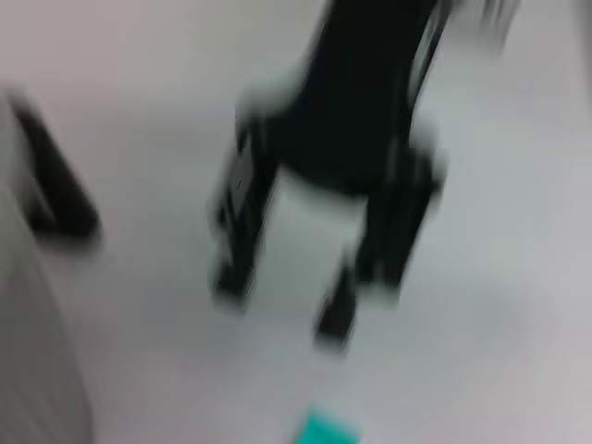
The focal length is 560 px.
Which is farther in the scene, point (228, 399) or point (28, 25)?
point (28, 25)

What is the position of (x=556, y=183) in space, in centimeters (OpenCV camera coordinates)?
(19.5, -3.1, 41.8)

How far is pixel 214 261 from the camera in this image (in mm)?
355

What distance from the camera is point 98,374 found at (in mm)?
311

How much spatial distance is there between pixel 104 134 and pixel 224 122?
83 mm

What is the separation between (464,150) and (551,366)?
16.5 cm

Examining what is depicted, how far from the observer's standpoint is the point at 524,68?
47.4 centimetres

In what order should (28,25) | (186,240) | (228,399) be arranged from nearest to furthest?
(228,399), (186,240), (28,25)

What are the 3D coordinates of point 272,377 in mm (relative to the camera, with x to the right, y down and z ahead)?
(-10, 87, 321)

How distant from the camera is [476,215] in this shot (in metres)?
0.395

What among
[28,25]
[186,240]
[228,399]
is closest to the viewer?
[228,399]

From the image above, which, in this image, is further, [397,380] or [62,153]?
[62,153]

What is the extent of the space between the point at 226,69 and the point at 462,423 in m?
0.298

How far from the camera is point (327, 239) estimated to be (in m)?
0.372

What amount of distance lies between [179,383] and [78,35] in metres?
0.284

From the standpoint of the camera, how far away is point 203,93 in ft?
1.387

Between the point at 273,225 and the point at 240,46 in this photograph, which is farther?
the point at 240,46

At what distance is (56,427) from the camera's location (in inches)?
8.81

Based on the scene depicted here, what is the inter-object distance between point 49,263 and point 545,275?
31.6 centimetres

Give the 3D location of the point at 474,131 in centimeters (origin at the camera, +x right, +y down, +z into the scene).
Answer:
(14.1, -7.2, 43.4)

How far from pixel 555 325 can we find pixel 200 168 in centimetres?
25.3

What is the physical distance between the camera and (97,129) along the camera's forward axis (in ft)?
1.301

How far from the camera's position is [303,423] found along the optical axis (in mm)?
307
